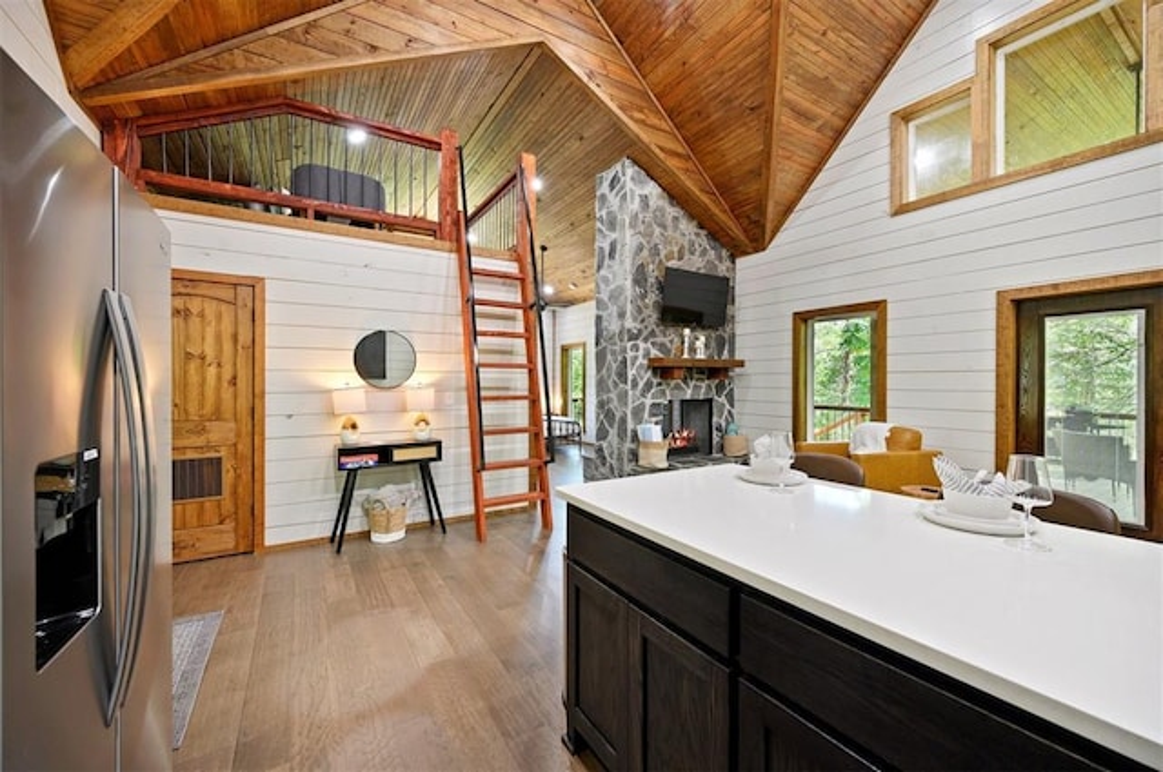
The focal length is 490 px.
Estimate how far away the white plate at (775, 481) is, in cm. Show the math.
Endpoints: (737, 475), (807, 478)
Physical span ≈ 26.3 cm
Span in pixels = √((807 − 737)² + (478 − 475)²) = 70 px
Depth = focal length × physical span ÷ span in pixels = 490 × 26.3 ÷ 70 = 184.1 cm
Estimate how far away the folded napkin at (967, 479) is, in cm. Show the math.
Endpoints: (933, 468), (1012, 495)
Physical span ≈ 23.3 cm
Span in pixels = √((1012 − 933)² + (495 − 468)²) = 83 px
Depth = focal length × physical span ÷ span in pixels = 490 × 23.3 ÷ 83 = 137.6 cm
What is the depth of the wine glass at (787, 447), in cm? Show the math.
Endpoints: (782, 432), (786, 487)
Physical span ≈ 20.4 cm
Span in pixels = √((786 − 782)² + (487 − 432)²) = 55 px
Depth = focal length × physical span ÷ span in pixels = 490 × 20.4 ÷ 55 = 181.7 cm
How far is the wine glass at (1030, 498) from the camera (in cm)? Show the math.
Endpoints: (1023, 454), (1043, 550)
Physical span ≈ 23.7 cm
Span in pixels = √((1043 − 1023)² + (550 − 454)²) = 98 px
Depth = focal length × physical span ÷ span in pixels = 490 × 23.7 ÷ 98 = 118.5 cm
